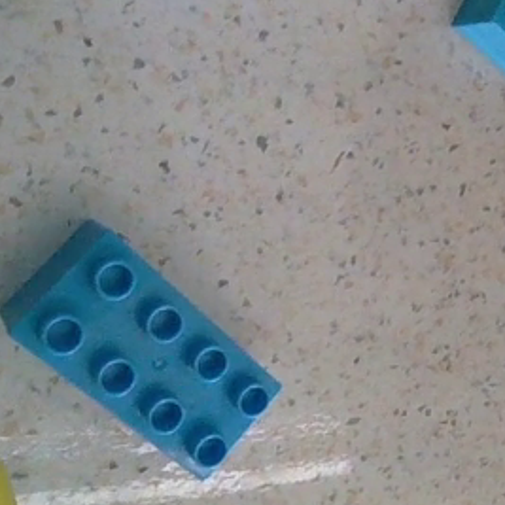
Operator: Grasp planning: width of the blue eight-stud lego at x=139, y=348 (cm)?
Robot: 3.1
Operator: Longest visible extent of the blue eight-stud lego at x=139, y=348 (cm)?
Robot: 6.5
